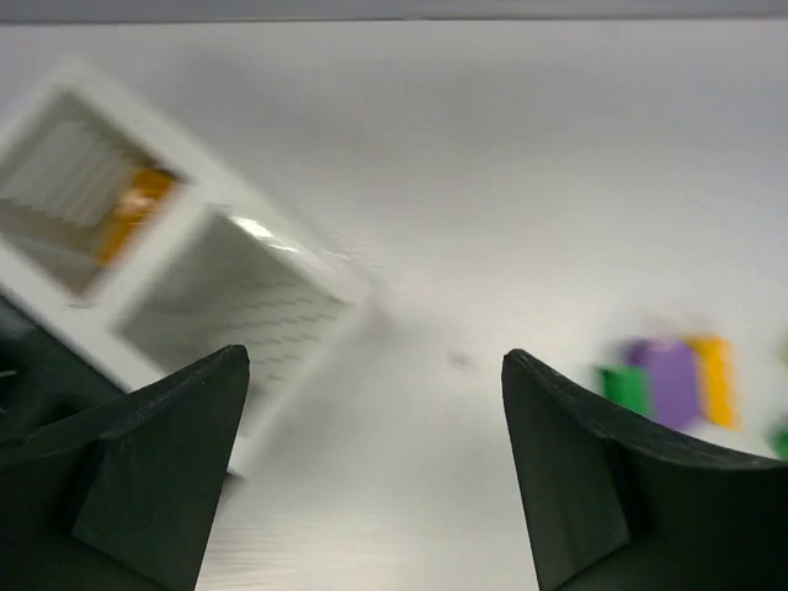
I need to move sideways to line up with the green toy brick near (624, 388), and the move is 160 millimetres right.
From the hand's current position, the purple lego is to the right.
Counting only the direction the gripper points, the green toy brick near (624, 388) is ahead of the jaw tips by 75 millimetres.
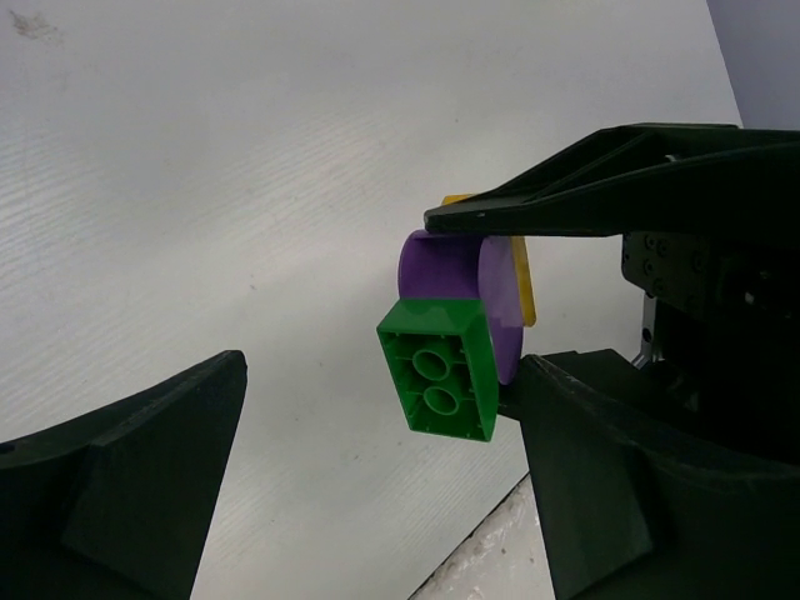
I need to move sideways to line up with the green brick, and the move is 18 millimetres right.
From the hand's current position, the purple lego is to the right.
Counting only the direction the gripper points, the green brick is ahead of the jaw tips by 11 millimetres.
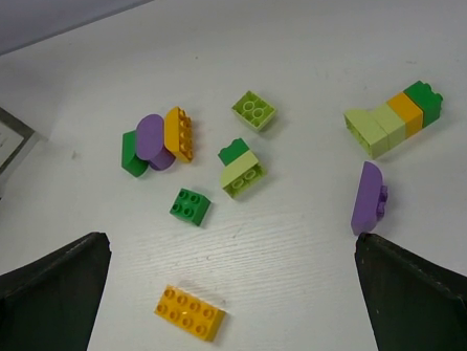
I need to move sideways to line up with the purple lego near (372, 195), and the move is 125 millimetres right.
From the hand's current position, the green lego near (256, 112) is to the right.
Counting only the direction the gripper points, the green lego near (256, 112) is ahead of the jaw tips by 280 millimetres.
